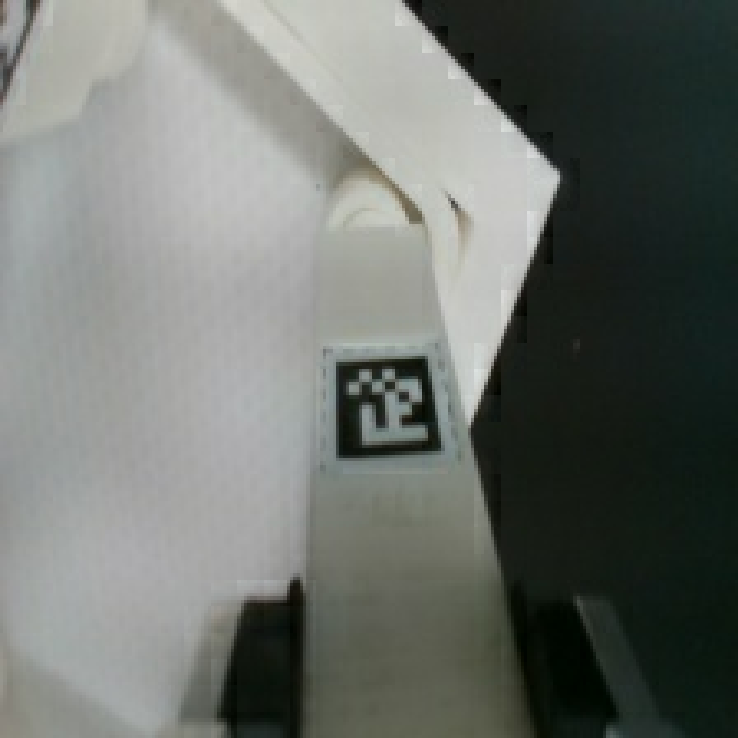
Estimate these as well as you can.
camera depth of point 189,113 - 18 cm
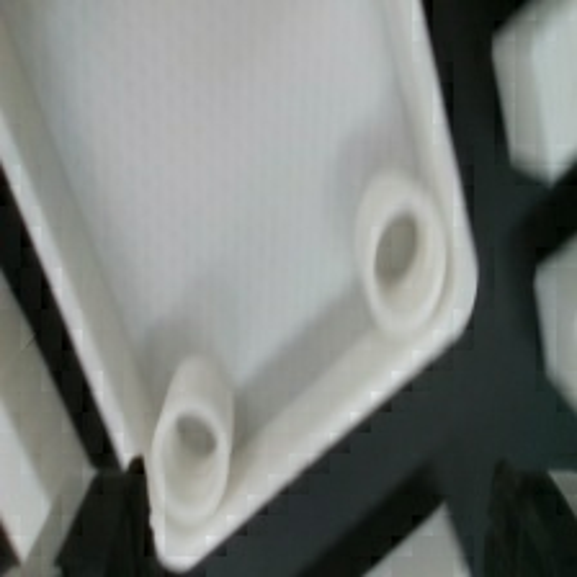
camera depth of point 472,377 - 21 cm
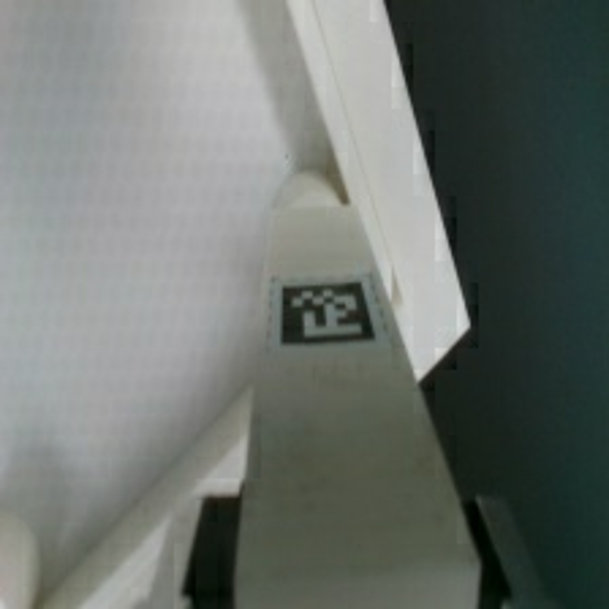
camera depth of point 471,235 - 19 cm
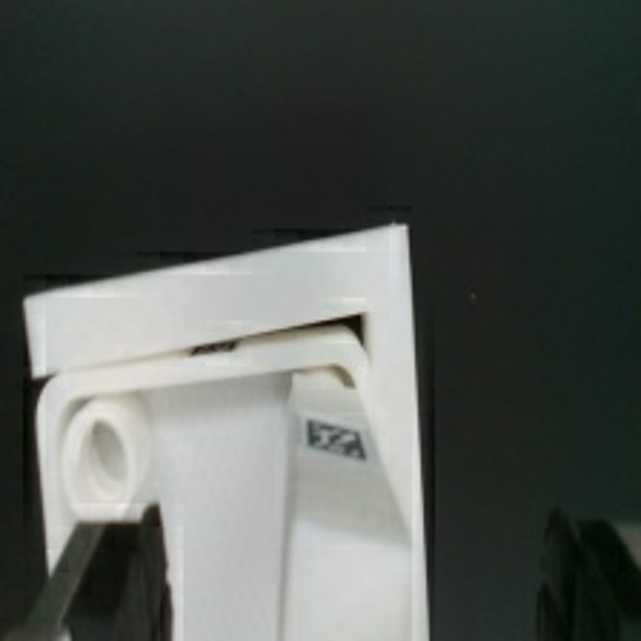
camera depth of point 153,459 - 23 cm
